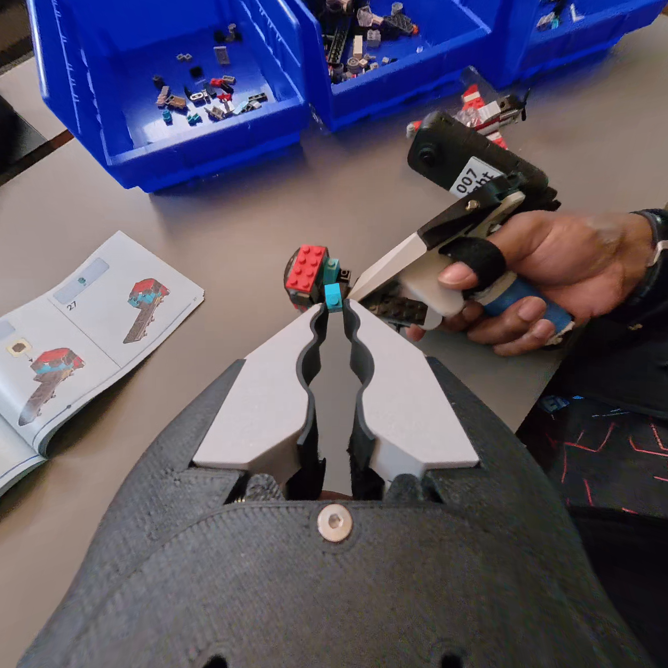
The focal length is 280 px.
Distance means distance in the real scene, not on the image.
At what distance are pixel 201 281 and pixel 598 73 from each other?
0.557m

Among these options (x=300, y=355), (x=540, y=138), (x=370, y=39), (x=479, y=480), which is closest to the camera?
(x=479, y=480)

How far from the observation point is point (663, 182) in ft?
1.004

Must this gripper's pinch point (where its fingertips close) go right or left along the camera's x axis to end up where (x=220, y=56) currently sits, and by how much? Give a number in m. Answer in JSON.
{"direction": "left", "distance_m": 0.151}

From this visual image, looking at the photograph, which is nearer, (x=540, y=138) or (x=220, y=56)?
(x=540, y=138)

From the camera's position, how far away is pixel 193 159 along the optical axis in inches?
11.17

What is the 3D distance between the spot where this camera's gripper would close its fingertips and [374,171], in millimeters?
243

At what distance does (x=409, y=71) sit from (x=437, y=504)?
1.328 ft

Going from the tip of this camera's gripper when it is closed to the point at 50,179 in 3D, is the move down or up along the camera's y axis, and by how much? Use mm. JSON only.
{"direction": "up", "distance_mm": 163}

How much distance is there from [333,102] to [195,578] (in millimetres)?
376

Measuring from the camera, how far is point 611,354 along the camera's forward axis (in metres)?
0.215

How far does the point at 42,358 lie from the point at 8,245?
0.516 feet

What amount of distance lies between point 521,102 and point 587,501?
1.227ft

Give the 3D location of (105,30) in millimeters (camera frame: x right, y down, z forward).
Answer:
(-298, -395, 365)

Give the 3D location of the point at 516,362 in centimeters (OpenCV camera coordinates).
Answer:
(16.4, 2.5, 25.1)

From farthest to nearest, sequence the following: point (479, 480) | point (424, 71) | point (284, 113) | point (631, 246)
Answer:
1. point (424, 71)
2. point (284, 113)
3. point (631, 246)
4. point (479, 480)

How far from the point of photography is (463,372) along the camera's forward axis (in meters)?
0.250

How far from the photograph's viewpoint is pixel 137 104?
0.356 meters

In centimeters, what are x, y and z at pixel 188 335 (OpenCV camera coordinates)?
(-13.8, 0.1, 26.6)

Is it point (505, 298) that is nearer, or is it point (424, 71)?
point (505, 298)

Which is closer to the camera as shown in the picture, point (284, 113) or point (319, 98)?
point (284, 113)

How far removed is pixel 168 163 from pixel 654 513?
46.5 cm

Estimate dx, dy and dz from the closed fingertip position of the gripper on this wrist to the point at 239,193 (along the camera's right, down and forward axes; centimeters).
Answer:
(-10.6, -14.2, 16.2)

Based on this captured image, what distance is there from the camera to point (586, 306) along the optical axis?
0.637 feet

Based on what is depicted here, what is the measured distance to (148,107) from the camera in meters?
0.354

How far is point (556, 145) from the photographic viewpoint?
0.326 meters

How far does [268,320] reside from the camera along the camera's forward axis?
0.269 metres
